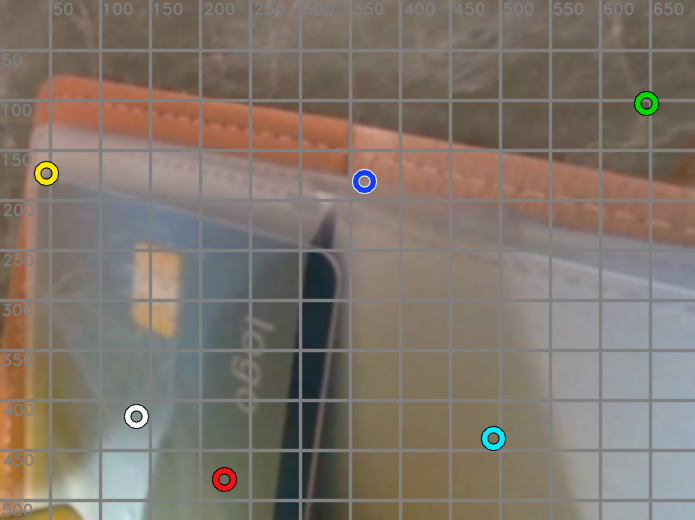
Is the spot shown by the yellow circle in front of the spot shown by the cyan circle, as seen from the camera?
Nope
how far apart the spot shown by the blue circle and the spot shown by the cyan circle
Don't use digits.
Three centimetres
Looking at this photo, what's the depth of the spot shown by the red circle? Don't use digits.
Ten centimetres
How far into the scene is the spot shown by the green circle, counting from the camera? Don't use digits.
Nine centimetres
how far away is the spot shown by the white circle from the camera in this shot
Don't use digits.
Eleven centimetres
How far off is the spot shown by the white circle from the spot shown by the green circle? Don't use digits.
Eight centimetres
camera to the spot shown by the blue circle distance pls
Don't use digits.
Nine centimetres
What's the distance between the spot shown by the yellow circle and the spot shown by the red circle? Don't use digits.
Five centimetres
